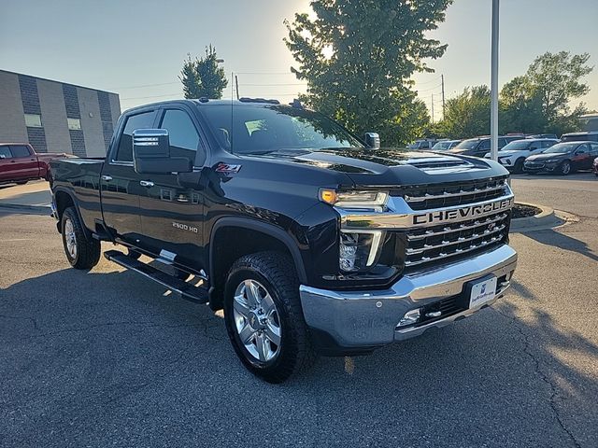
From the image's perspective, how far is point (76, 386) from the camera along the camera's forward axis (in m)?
3.00

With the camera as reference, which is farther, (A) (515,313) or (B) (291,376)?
(A) (515,313)

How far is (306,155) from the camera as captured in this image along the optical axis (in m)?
3.23

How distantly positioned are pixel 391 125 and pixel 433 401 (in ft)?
23.5

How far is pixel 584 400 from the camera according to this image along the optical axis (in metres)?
2.68

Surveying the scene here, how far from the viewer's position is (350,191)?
2.47 m

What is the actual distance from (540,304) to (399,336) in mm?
2459

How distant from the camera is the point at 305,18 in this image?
9219 millimetres

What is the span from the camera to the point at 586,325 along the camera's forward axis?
3719 millimetres

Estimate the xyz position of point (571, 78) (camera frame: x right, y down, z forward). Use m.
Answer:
(28.98, -15.46, 46.50)

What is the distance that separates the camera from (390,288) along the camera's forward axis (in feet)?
8.09

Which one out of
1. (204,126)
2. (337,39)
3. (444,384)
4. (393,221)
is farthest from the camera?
(337,39)

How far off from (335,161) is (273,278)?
892 millimetres

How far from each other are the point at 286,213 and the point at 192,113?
5.22 feet

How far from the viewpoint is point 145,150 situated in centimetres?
323

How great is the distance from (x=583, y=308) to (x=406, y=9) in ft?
21.7

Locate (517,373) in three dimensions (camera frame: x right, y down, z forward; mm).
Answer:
(1516, 1042, 3037)

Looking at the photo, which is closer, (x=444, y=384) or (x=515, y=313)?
(x=444, y=384)

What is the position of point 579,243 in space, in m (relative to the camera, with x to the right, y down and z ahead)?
(4.18, 0.29, 6.51)

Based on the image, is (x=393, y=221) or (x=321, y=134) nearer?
(x=393, y=221)

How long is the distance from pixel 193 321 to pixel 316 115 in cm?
244

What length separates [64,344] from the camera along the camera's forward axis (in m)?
3.65

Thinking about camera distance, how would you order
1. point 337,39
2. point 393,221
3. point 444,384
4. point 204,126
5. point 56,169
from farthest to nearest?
point 337,39 > point 56,169 > point 204,126 > point 444,384 > point 393,221
